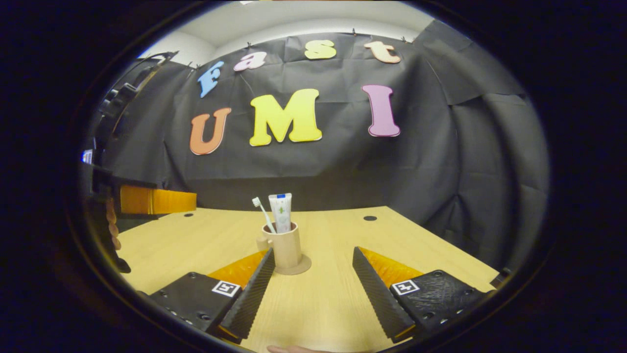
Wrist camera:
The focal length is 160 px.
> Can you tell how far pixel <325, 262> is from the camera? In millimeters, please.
301 mm
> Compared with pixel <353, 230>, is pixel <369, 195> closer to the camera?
nope
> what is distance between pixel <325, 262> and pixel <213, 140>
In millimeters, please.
830 mm
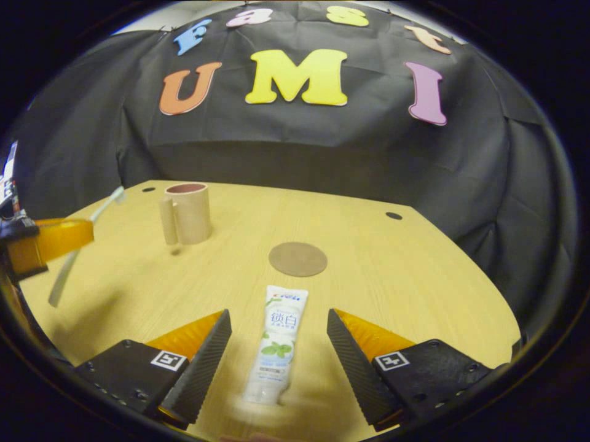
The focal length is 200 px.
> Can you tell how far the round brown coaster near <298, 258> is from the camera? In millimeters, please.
288 mm
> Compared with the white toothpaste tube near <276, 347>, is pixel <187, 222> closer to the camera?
nope
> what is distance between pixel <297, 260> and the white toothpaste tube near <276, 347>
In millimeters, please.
166 mm
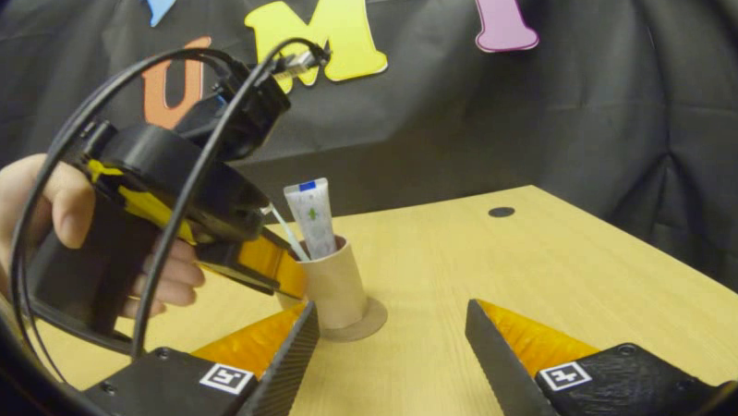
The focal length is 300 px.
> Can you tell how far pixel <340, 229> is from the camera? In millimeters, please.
592 mm
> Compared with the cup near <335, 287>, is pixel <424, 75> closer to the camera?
nope
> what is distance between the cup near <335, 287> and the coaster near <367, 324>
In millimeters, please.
68 mm
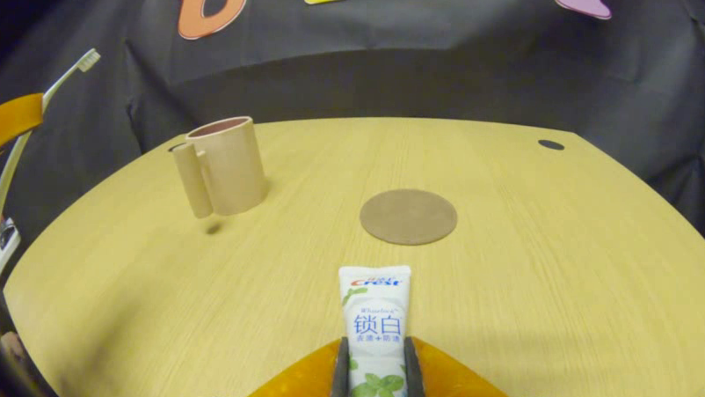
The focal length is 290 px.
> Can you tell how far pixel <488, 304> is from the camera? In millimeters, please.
158 mm
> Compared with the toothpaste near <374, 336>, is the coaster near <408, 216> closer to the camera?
nope
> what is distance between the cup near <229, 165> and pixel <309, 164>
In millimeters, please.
148 mm
